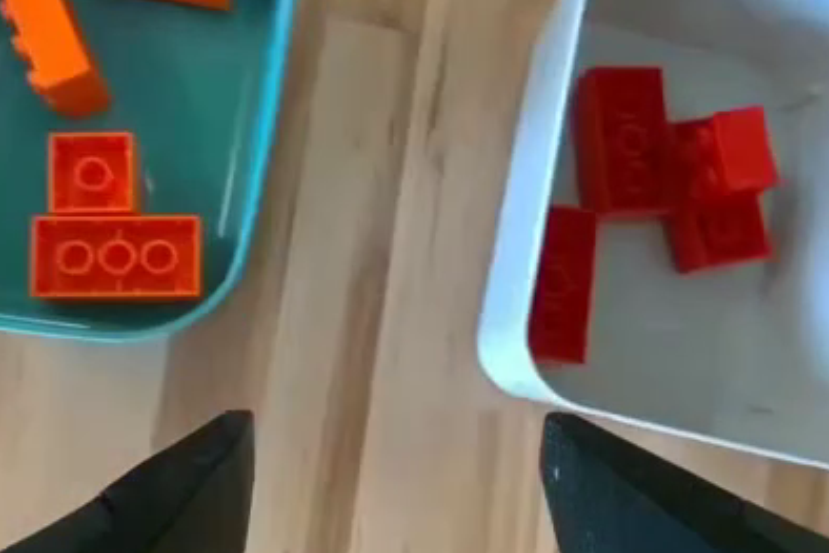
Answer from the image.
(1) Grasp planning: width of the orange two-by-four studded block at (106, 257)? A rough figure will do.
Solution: approximately 3 cm
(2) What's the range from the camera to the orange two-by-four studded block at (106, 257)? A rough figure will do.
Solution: approximately 26 cm
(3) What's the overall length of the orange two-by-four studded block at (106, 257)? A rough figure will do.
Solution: approximately 6 cm
